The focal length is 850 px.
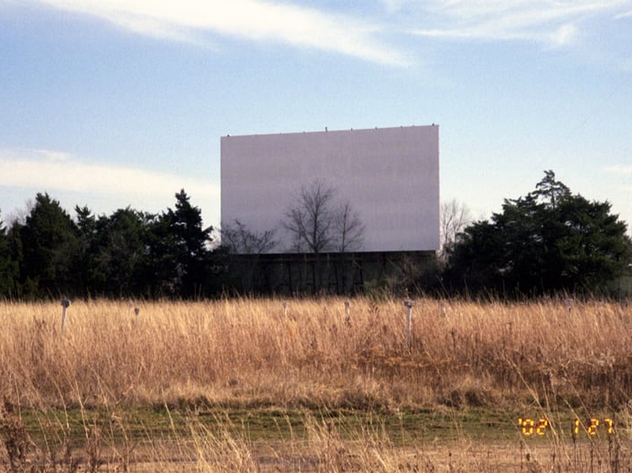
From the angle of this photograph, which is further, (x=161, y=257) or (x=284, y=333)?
(x=161, y=257)

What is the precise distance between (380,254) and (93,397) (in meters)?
30.9

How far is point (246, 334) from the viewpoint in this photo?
14017 mm

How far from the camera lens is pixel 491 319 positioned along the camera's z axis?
1472 centimetres

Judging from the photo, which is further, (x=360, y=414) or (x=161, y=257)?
(x=161, y=257)

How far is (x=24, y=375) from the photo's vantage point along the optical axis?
11.7 metres

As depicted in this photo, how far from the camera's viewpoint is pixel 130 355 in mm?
12639

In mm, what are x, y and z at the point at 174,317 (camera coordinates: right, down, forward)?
(-2724, 1560, 16350)

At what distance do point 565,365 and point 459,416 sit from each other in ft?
7.14

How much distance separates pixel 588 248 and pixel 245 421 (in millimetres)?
25453

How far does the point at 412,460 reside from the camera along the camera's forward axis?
6.19 meters

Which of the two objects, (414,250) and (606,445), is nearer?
(606,445)

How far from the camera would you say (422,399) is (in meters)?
10.7

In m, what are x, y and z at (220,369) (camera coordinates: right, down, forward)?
(-1.40, 1.96, 12.49)

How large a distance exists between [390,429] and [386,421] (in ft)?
2.14

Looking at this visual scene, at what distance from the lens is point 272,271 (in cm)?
4052

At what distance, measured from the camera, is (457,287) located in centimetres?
3252

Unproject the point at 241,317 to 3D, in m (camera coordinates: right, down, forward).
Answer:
(-1.38, 1.49, 15.65)

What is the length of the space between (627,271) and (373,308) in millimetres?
20115

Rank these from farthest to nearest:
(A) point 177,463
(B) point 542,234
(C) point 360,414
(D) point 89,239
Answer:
(D) point 89,239 > (B) point 542,234 > (C) point 360,414 > (A) point 177,463

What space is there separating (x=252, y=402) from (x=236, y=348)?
2.80 metres

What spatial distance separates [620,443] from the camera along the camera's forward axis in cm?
571

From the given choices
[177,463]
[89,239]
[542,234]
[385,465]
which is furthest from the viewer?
[89,239]
